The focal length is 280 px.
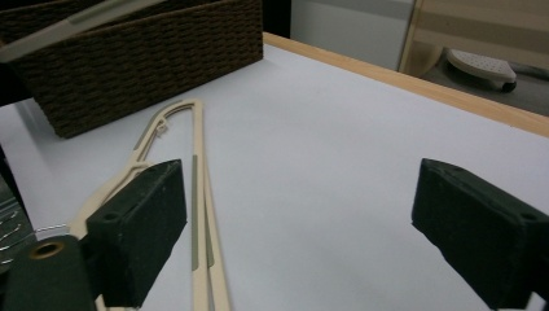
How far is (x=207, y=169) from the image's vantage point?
332 mm

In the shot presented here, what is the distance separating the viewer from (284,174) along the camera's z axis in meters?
0.319

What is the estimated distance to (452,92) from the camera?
467mm

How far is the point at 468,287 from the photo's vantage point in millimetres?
217

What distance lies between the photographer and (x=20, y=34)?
0.470 metres

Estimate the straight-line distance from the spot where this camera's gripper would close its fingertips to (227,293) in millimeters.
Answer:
155

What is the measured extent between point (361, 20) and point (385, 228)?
1459mm

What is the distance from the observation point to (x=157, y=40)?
0.402m

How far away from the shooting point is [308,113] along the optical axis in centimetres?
41.0

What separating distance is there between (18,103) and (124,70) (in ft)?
0.780

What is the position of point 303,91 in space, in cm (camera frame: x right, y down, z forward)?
(4.9, -10.6, 45.8)

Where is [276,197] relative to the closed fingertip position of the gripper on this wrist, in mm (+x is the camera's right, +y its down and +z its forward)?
(-6, 35, 182)

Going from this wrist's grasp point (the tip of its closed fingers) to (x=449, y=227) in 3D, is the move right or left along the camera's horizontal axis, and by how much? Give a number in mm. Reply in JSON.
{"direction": "right", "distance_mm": 42}

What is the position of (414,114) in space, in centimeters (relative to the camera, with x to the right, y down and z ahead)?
(19.9, -5.9, 39.3)

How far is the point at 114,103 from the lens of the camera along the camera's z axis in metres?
0.400

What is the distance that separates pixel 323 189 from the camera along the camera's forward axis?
0.299 meters

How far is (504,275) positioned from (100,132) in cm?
45.1

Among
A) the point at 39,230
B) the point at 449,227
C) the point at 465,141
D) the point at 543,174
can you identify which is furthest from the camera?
the point at 465,141

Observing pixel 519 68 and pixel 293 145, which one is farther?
pixel 519 68

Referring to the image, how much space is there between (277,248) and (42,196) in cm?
26.9

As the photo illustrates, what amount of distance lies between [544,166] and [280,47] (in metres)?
0.507

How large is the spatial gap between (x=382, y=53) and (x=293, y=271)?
4.875 ft

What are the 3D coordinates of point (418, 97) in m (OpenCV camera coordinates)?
(0.221, -0.089, 0.425)

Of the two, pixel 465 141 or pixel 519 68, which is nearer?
pixel 465 141

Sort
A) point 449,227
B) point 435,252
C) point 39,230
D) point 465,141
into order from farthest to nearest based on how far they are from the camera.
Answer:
point 465,141 > point 39,230 > point 435,252 > point 449,227

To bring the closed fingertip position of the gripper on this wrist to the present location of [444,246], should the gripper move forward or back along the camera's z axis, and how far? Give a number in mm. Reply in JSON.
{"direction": "back", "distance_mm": 29}

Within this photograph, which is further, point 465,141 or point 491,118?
point 491,118
